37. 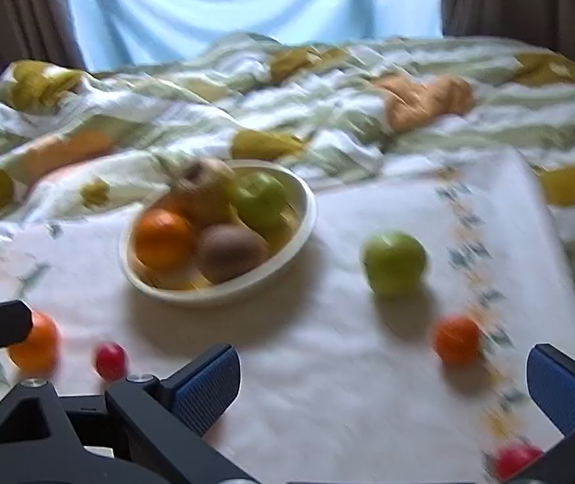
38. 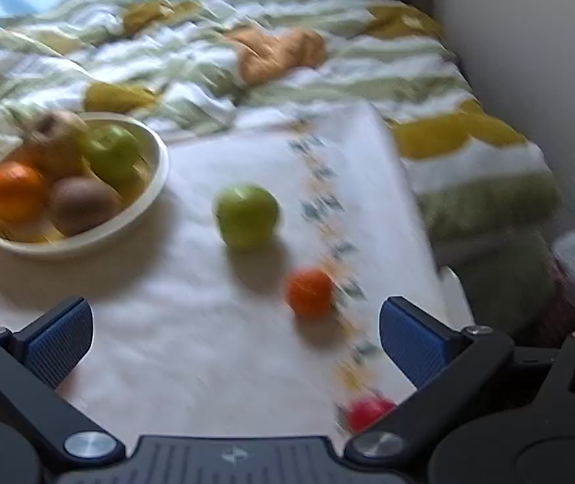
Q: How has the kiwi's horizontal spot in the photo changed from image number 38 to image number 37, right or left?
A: Right
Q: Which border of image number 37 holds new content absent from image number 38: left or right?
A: Left
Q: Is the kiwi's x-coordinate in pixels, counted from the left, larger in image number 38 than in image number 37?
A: No
